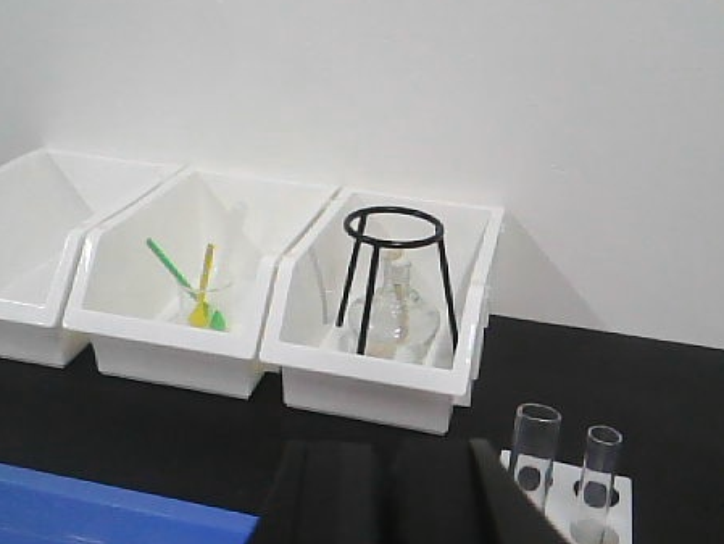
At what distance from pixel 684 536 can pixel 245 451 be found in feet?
0.998

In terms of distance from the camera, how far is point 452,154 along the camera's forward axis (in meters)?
0.732

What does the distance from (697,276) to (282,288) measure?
0.389 m

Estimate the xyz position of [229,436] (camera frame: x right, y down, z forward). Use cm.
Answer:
(-9.8, 12.2, 59.0)

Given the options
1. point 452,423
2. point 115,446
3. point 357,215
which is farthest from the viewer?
point 357,215

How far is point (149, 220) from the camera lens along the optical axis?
0.704m

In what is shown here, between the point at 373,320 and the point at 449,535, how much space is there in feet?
1.783

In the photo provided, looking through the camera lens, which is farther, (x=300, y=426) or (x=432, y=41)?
(x=432, y=41)

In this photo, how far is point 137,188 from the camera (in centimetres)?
80.9

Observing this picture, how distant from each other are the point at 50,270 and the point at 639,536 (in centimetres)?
59.8

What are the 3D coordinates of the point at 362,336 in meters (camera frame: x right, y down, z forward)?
(0.000, 0.051, 0.621)

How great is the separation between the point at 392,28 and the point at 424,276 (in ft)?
0.724

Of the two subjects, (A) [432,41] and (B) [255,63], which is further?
(B) [255,63]

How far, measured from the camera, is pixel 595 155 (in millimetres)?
704

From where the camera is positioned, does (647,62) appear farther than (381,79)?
No

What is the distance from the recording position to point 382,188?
0.761 meters

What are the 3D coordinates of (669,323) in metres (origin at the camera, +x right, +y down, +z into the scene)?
(0.292, 0.049, 0.750)

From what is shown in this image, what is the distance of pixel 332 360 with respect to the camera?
1.887ft

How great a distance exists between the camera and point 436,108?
2.361 ft

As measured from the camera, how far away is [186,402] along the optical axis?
625mm

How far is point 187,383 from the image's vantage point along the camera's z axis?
2.091ft

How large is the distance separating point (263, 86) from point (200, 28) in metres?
0.075

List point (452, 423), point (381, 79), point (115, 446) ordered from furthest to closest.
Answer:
point (381, 79) > point (452, 423) > point (115, 446)
